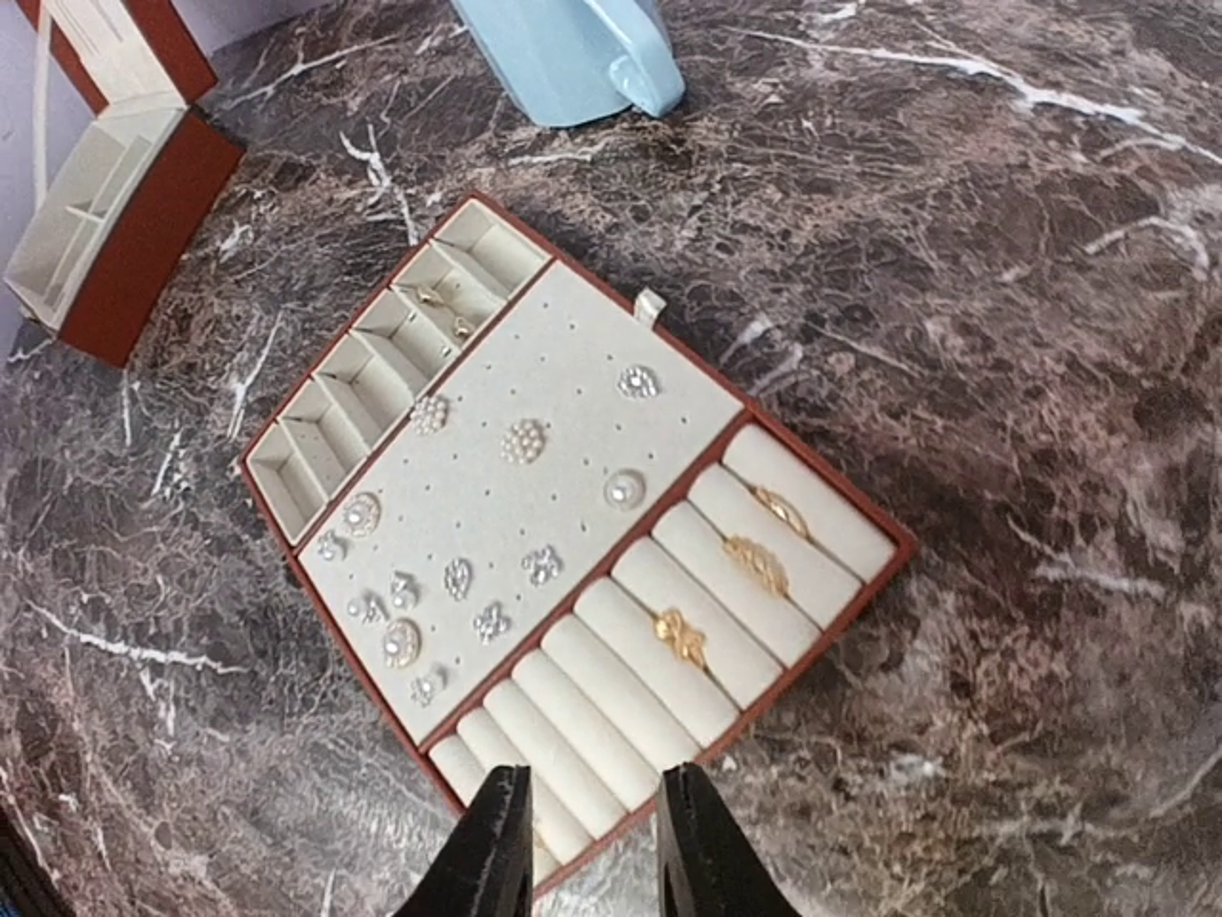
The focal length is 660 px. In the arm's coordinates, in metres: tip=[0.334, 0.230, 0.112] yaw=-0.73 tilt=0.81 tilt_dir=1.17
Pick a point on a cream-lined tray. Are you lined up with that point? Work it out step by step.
Cream-lined tray: pixel (669, 558)
Spot straight below the gripper: (692, 736)
Error right in the image ≈ -0.006 m
Error up in the image ≈ 0.050 m
Image right, in the arm's axes = (cos(yaw), sin(yaw)) = (cos(-0.73), sin(-0.73)) = (0.745, -0.667)
Image up, in the arm's axes = (-sin(yaw), cos(yaw)) = (0.667, 0.745)
Move = error right × image right + error up × image up = -0.006 × (0.745, -0.667) + 0.050 × (0.667, 0.745) = (0.029, 0.041) m
Goal = tip + move = (0.334, 0.230) + (0.029, 0.041) = (0.363, 0.271) m
Length of the move = √(0.029² + 0.041²) = 0.050 m
Lined up (within 0.02 m)? 0.050 ≥ 0.02, so no
